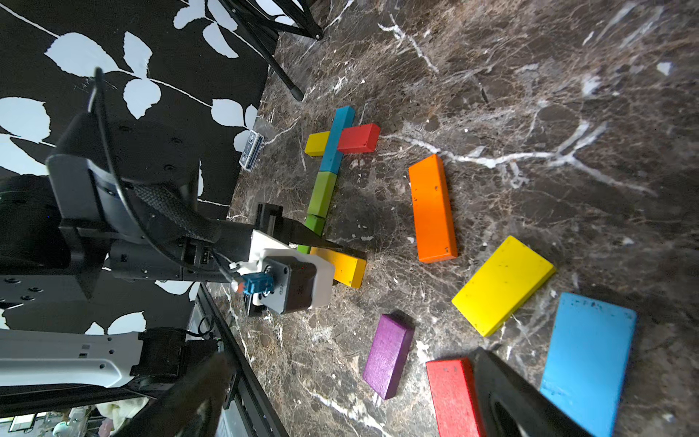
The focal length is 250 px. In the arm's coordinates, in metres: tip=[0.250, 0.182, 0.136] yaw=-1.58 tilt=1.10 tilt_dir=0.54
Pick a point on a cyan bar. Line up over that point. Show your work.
Cyan bar: pixel (335, 136)
Going straight down, the gripper lands at: (473, 353)
Gap right in the picture ≈ -0.134 m
Gap up in the picture ≈ 0.255 m
Picture right, in the arm's axes = (cos(yaw), sin(yaw)) = (cos(-1.58), sin(-1.58)) = (-0.009, -1.000)
Picture up, in the arm's axes = (-sin(yaw), cos(yaw)) = (1.000, -0.009)
Move = gap right × picture right + gap up × picture up = -0.134 × (-0.009, -1.000) + 0.255 × (1.000, -0.009) = (0.256, 0.132) m
Goal = tip + move = (0.250, 0.182) + (0.256, 0.132) = (0.506, 0.314) m
Distance to move = √(0.256² + 0.132²) = 0.288 m
Lined up before moving (within 0.02 m)? 0.288 ≥ 0.02, so no
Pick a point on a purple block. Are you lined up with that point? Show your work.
Purple block: pixel (387, 355)
Going straight down, the gripper lands at: (473, 353)
Gap right in the picture ≈ -0.066 m
Gap up in the picture ≈ -0.005 m
Picture right, in the arm's axes = (cos(yaw), sin(yaw)) = (cos(-1.58), sin(-1.58)) = (-0.009, -1.000)
Picture up, in the arm's axes = (-sin(yaw), cos(yaw)) = (1.000, -0.009)
Move = gap right × picture right + gap up × picture up = -0.066 × (-0.009, -1.000) + (-0.005) × (1.000, -0.009) = (-0.004, 0.066) m
Goal = tip + move = (0.250, 0.182) + (-0.004, 0.066) = (0.246, 0.248) m
Distance to move = √((-0.004)² + 0.066²) = 0.066 m
Lined up (within 0.02 m)? 0.066 ≥ 0.02, so no
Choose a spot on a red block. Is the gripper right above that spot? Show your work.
Red block: pixel (451, 397)
Going straight down, the gripper lands at: (473, 353)
Gap right in the picture ≈ -0.014 m
Gap up in the picture ≈ -0.026 m
Picture right, in the arm's axes = (cos(yaw), sin(yaw)) = (cos(-1.58), sin(-1.58)) = (-0.009, -1.000)
Picture up, in the arm's axes = (-sin(yaw), cos(yaw)) = (1.000, -0.009)
Move = gap right × picture right + gap up × picture up = -0.014 × (-0.009, -1.000) + (-0.026) × (1.000, -0.009) = (-0.026, 0.014) m
Goal = tip + move = (0.250, 0.182) + (-0.026, 0.014) = (0.224, 0.196) m
Distance to move = √((-0.026)² + 0.014²) = 0.030 m
Lined up (within 0.02 m)? 0.030 ≥ 0.02, so no
